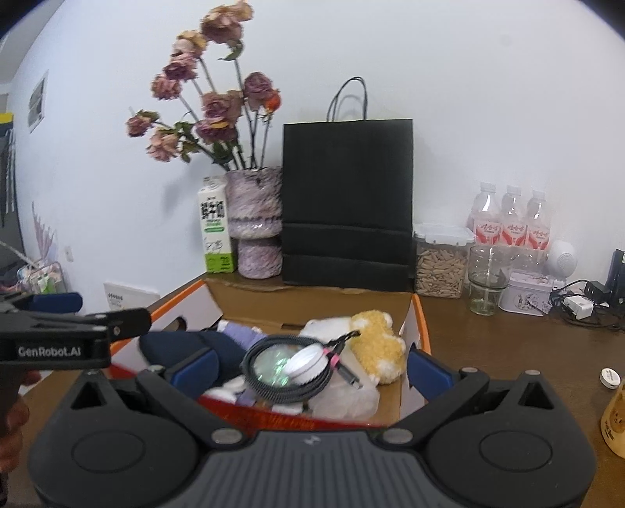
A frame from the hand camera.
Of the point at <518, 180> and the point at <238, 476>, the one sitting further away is the point at <518, 180>.
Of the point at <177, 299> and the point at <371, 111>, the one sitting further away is the point at <371, 111>.
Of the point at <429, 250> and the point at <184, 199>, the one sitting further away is the point at <184, 199>.
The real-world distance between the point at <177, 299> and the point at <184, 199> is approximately 0.507 m.
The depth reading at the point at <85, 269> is 1.128 m.
